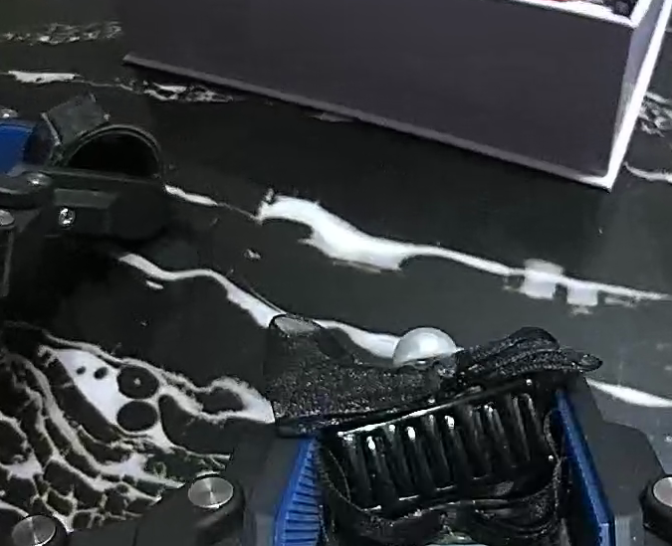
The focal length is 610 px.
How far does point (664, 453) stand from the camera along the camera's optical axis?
124 millimetres

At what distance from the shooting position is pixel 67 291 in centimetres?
18.8

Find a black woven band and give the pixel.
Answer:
(109, 146)

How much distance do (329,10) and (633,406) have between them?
0.485ft

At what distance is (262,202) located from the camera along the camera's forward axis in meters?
0.198

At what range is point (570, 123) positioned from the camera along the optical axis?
0.166m

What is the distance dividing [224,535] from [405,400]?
0.127 ft

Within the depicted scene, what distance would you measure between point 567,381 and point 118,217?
0.133m

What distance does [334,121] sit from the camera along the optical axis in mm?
217

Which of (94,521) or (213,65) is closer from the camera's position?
(94,521)

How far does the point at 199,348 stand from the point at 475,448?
9.2 cm

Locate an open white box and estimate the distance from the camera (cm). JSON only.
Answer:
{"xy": [397, 52], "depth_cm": 18.2}

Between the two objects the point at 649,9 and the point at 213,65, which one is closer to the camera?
the point at 649,9

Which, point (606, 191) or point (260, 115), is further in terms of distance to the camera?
point (260, 115)

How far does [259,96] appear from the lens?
23.5 centimetres

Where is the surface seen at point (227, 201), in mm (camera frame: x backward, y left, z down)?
(-200, 36, -23)

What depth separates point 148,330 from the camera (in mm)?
173

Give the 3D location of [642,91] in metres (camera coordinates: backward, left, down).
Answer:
(-0.200, -0.113, -0.067)

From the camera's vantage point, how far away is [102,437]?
0.505ft
